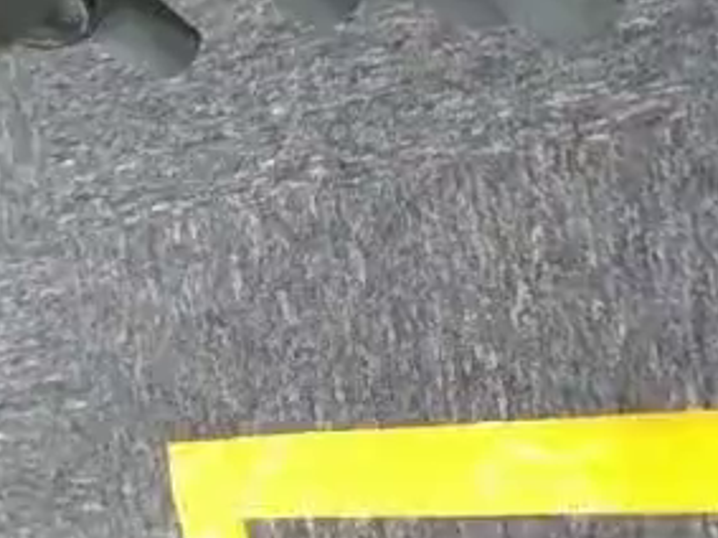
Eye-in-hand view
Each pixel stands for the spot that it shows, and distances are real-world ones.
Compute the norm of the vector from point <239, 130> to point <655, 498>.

About 35.1 centimetres.

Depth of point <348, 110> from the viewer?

About 68.8 centimetres.

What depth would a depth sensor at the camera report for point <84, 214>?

About 78.8 centimetres.

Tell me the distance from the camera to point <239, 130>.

About 72.6 centimetres.

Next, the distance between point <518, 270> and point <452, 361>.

About 7.0 centimetres.

